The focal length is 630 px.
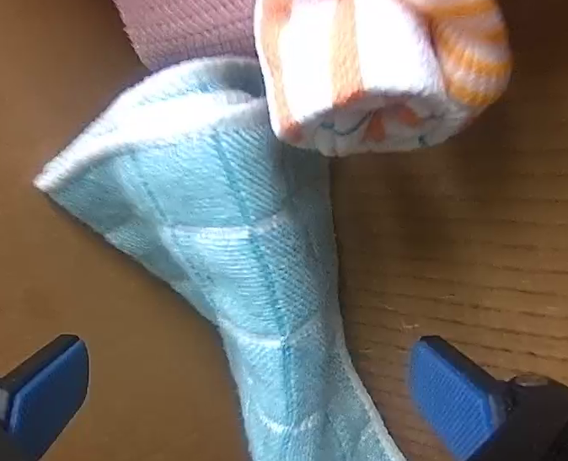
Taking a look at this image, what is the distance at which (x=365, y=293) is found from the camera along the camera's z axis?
217mm

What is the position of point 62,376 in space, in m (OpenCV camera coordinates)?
(-0.042, 0.028, 0.114)

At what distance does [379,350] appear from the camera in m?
0.221

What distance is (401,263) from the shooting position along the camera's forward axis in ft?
0.661

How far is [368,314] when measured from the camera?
0.218m

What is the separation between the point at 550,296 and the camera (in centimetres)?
16.9

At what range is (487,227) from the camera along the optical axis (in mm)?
175

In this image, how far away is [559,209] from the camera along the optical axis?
15.8 cm

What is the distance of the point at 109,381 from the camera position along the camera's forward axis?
162mm

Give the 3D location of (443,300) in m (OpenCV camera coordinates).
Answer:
(0.051, 0.022, 0.195)

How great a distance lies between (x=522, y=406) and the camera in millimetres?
88
